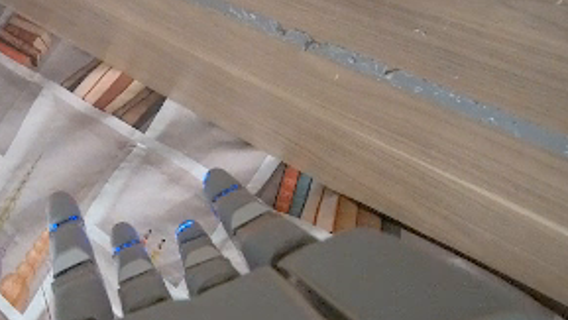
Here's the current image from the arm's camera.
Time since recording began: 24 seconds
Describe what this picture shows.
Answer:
A grey robotic hand with blue markings near its fingertips reaches over a pale sheet printed with rows of books, beside a wood-grain surface with a worn grey strip along it.
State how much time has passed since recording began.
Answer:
24 seconds have passed since recording began.
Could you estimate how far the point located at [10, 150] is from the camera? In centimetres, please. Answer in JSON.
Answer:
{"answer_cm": 64.2}
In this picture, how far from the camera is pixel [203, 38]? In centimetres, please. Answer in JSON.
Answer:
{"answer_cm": 43.9}
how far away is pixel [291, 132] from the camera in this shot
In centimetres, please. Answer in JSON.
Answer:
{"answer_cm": 51.2}
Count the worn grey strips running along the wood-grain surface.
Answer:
There is one worn grey strip.
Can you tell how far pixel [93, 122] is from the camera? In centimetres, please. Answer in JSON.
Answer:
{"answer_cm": 64.9}
